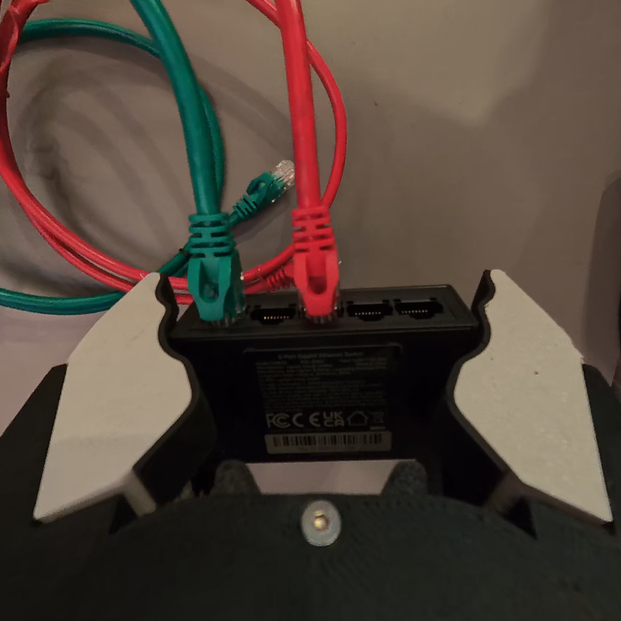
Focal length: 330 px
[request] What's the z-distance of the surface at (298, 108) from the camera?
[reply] Maybe 7.9cm.
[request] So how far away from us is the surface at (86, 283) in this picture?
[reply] 18.3cm from the camera.
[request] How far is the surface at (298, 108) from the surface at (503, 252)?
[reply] Somewhere around 20.8cm.
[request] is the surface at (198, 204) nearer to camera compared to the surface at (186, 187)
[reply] Yep.
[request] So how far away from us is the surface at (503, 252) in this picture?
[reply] It's roughly 23.1cm from the lens.
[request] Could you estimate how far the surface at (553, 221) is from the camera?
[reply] Roughly 23.3cm from the viewpoint.
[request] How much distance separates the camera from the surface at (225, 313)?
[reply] Its depth is about 9.1cm.
